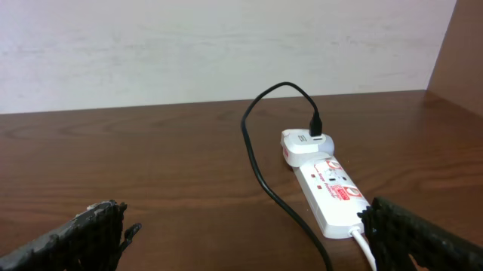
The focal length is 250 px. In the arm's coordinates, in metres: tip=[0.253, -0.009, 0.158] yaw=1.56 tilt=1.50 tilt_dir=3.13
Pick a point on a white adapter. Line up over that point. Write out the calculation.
White adapter: at (336, 199)
Spot straight below the gripper: below the picture
Gap right in the picture ≈ 0.108 m
Gap up in the picture ≈ 0.152 m
Picture right, in the arm's axes = (cos(yaw), sin(yaw)) = (cos(1.56), sin(1.56)) = (0.011, 1.000)
Picture up, in the arm's axes = (-sin(yaw), cos(yaw)) = (-1.000, 0.011)
Move = gap right × picture right + gap up × picture up = 0.108 × (0.011, 1.000) + 0.152 × (-1.000, 0.011) = (-0.151, 0.110) m
Goal = tip + move = (0.253, -0.009) + (-0.151, 0.110) = (0.102, 0.101) m
Length of the move = √((-0.151)² + 0.110²) = 0.187 m
Lined up already (within 0.02 m)? 0.187 ≥ 0.02, so no
